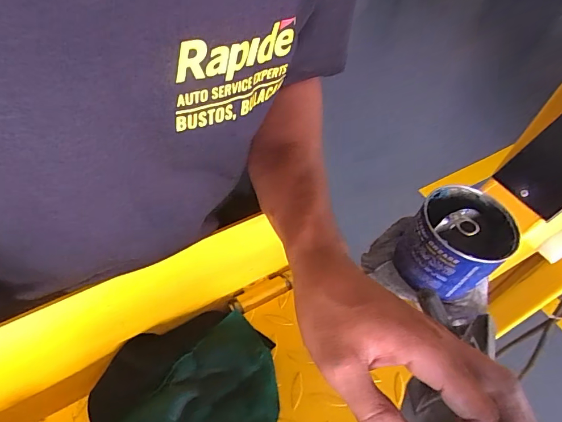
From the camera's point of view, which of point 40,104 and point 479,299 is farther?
point 479,299

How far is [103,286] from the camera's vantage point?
328mm

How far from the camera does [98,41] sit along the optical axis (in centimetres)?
18.8

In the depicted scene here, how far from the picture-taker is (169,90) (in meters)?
0.229

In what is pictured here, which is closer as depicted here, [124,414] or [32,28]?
[32,28]

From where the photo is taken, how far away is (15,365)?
1.053 ft

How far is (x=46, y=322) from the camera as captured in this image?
316 millimetres

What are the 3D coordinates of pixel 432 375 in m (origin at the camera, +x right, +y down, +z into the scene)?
(0.087, 0.094, 0.241)

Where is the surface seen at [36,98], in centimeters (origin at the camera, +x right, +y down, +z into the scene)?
(-12.0, -5.5, 19.2)

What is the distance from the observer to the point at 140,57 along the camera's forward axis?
205 millimetres

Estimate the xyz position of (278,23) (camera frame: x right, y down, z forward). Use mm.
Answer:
(-2, -117, 253)

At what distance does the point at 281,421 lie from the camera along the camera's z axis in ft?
1.148

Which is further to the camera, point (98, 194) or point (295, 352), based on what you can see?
point (295, 352)

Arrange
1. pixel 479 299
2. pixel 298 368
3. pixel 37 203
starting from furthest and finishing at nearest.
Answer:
pixel 479 299 > pixel 298 368 > pixel 37 203

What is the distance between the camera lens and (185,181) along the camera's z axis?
28.8 centimetres

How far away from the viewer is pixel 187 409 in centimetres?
33.2

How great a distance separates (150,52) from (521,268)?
2.719ft

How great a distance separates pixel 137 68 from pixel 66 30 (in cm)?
3.8

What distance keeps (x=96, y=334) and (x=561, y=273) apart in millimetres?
777

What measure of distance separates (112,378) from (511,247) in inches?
16.49

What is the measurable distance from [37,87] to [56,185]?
0.061m

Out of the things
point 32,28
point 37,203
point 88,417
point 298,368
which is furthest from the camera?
point 298,368
